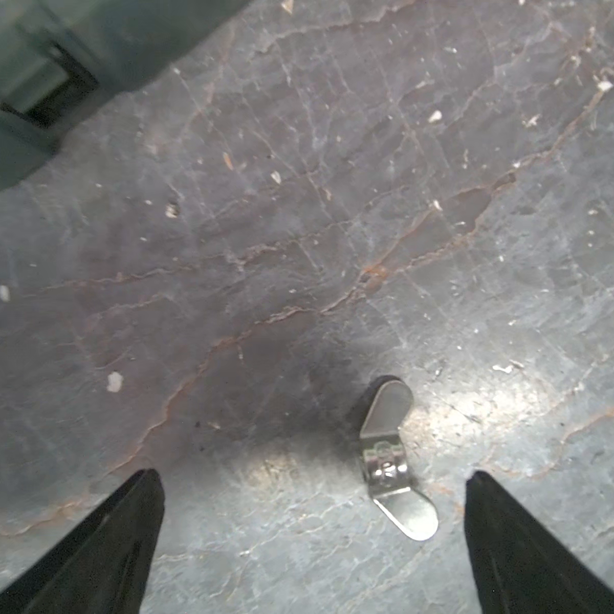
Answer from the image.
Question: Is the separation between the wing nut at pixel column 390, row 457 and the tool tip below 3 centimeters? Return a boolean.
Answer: false

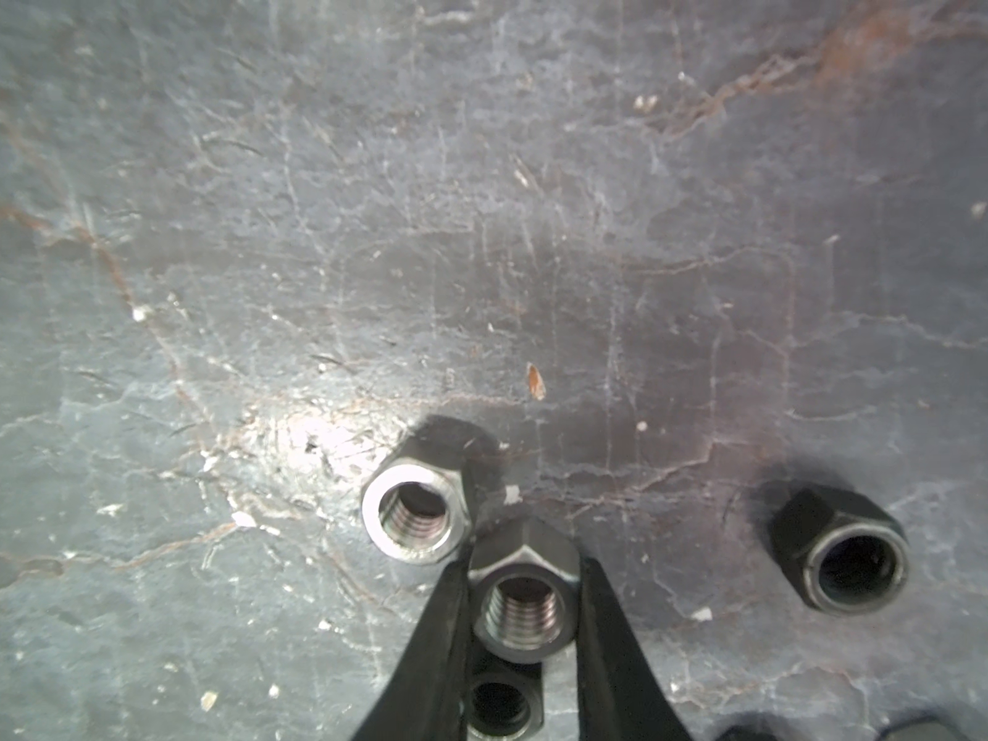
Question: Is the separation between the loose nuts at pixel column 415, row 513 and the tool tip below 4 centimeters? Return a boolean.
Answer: true

